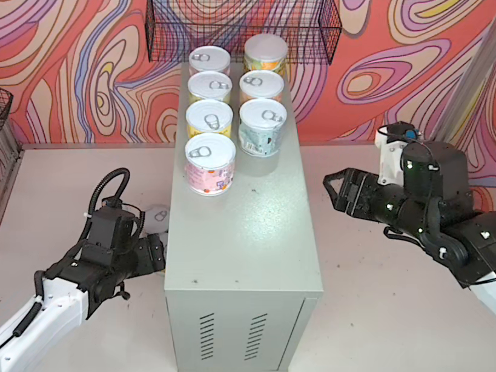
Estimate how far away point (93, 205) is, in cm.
66.5
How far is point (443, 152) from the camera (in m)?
0.52
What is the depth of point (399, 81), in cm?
114.3
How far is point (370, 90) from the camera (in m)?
1.17
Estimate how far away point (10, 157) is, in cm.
125.7
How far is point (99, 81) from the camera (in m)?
1.12
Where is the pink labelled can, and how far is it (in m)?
(206, 57), 0.807 m
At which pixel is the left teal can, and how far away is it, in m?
(262, 121), 0.704 m
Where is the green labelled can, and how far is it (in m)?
(206, 85), 0.761 m
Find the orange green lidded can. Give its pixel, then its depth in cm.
(268, 51), 78.3 cm
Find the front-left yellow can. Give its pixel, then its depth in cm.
(202, 116), 70.6 cm
